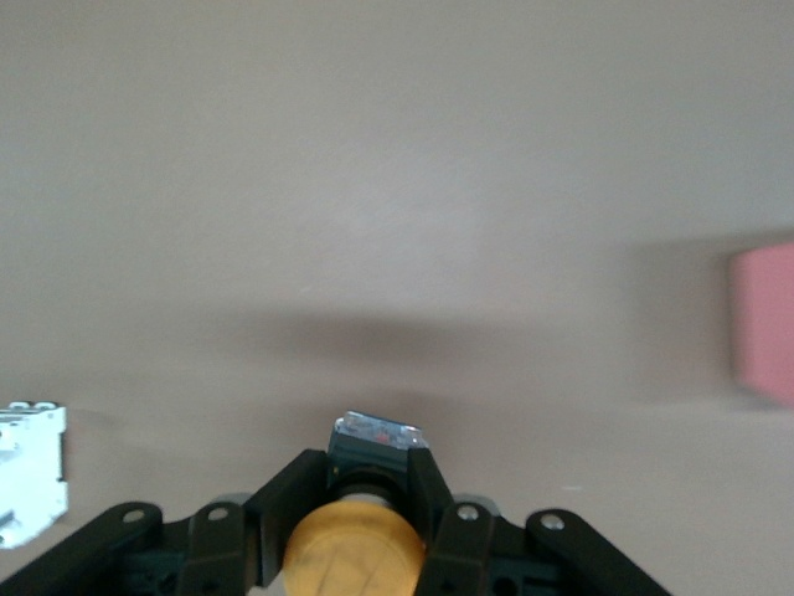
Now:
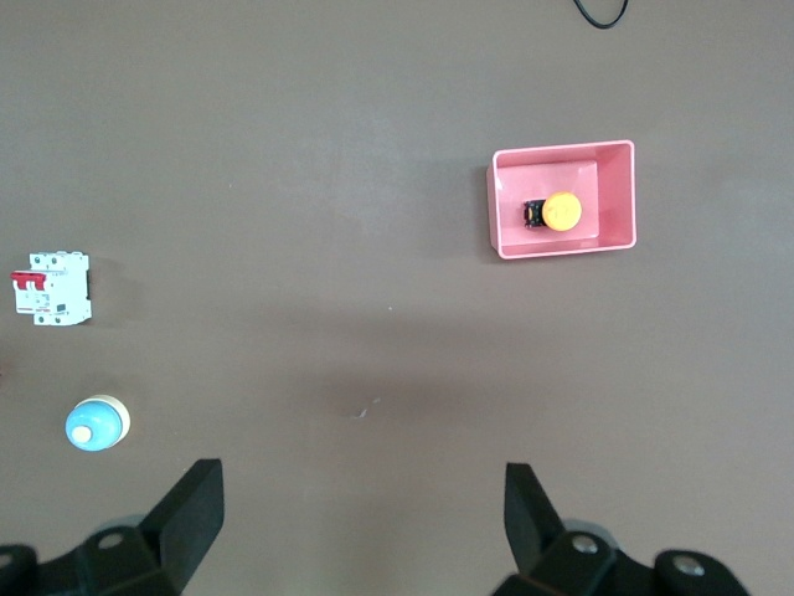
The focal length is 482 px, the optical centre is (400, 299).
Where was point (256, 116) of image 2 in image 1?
[354, 171]
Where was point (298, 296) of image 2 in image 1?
hidden
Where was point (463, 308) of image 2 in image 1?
[698, 487]
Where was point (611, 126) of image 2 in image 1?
out of view
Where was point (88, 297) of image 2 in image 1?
[62, 477]
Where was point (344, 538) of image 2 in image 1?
out of view
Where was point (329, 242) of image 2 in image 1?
[475, 381]
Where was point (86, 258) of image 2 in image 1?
[60, 413]
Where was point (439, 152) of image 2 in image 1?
[663, 227]
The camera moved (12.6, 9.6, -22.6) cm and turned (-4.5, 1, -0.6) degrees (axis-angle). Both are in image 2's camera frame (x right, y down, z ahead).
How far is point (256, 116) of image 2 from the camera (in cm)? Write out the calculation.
Same point in image 1: (354, 171)
Lens distortion: small
Corrected for the turn = (354, 171) rotated by (4.5, -1, 0.6) degrees = (346, 129)
Disparity in x = 346 - 256 = 90 px
Pixels from centre = 346 - 400 = -54 px
Depth = (focal length × move right - pixels from centre × move ahead) / disparity = (482 × 12.6 - (-54) × (-22.6)) / 90 = (6073.2 - 1220.4) / 90 = 4852.8 / 90 = 53.9 cm
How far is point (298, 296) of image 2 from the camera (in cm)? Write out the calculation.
Same point in image 1: hidden, so can't triangulate
Depth ≈ 56.3 cm
